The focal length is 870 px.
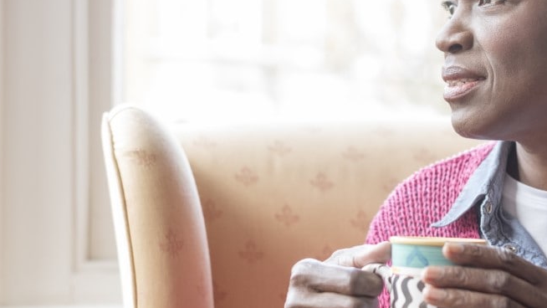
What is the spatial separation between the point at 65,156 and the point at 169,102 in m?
0.29

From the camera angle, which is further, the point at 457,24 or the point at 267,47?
the point at 267,47

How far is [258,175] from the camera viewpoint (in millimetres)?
1577

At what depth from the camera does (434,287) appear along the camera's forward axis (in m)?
0.78

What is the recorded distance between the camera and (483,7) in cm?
117

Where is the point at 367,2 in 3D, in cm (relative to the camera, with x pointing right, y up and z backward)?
(24, 39, -219)

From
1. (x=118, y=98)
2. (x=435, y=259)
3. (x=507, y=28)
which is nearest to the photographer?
(x=435, y=259)

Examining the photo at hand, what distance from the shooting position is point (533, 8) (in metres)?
1.14

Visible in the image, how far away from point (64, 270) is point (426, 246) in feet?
4.27

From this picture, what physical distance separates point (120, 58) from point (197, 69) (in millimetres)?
201

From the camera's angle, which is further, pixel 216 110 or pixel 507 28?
pixel 216 110

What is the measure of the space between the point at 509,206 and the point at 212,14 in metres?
1.08

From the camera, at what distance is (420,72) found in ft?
7.33

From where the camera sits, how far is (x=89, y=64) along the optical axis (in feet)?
6.48

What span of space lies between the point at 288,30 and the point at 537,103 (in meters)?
1.09

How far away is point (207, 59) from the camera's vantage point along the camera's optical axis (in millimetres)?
2115

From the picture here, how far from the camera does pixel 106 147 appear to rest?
1354mm

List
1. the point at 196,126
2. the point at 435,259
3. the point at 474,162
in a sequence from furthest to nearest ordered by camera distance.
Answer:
the point at 196,126
the point at 474,162
the point at 435,259

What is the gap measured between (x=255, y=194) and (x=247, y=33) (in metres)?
0.68

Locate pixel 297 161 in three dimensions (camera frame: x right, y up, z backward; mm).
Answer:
(44, -13, -1600)

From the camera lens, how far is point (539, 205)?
1227 mm

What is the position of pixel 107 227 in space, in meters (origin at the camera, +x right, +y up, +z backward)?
(-0.37, -0.17, -2.00)

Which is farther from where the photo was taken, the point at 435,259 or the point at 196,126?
the point at 196,126
